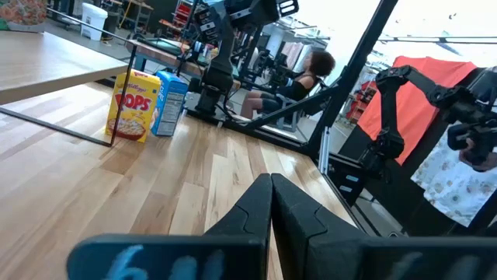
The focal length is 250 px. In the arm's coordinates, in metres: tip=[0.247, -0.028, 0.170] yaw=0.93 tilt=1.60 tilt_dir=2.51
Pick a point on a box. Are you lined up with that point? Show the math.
Box: at (173, 89)
Where the gripper would land if lowered straight down: below the image
Gap right in the image ≈ -0.152 m
Gap up in the image ≈ 0.417 m
Image right, in the arm's axes = (cos(yaw), sin(yaw)) = (cos(0.93), sin(0.93)) = (0.598, 0.802)
Image up, in the arm's axes = (-sin(yaw), cos(yaw)) = (-0.802, 0.598)
Move = gap right × image right + gap up × image up = -0.152 × (0.598, 0.802) + 0.417 × (-0.802, 0.598) = (-0.425, 0.127) m
Target = tip + move = (0.247, -0.028) + (-0.425, 0.127) = (-0.178, 0.099) m
Length of the move = √((-0.425)² + 0.127²) = 0.444 m
Lined up (within 0.02 m)? 0.444 ≥ 0.02, so no
